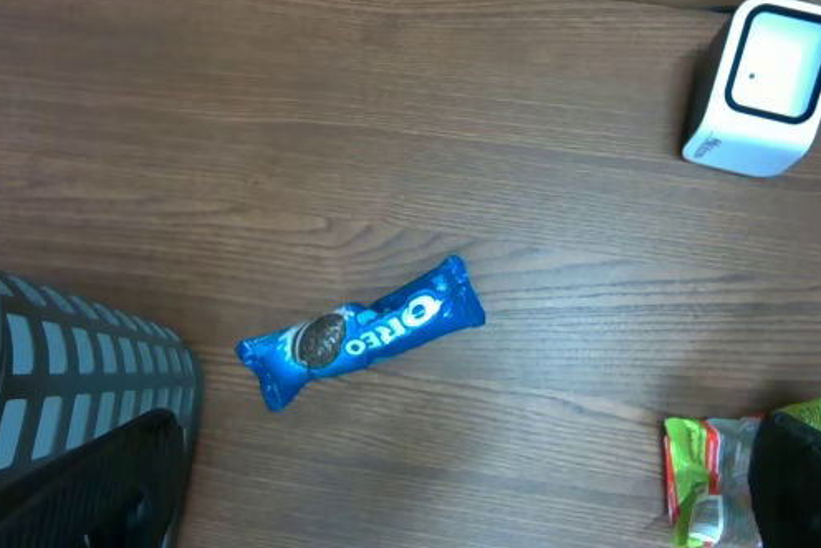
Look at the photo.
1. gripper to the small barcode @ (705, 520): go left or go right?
The answer is right.
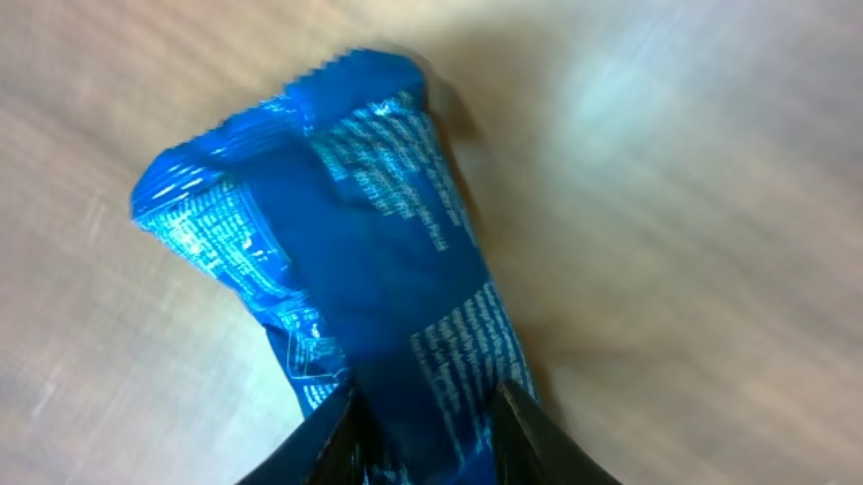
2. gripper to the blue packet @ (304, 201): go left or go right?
The answer is left.
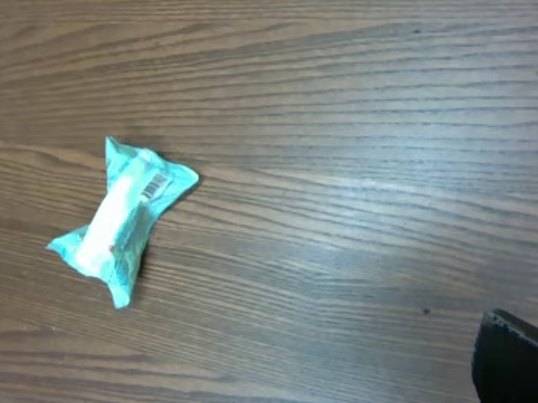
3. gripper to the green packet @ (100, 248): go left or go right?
The answer is left.
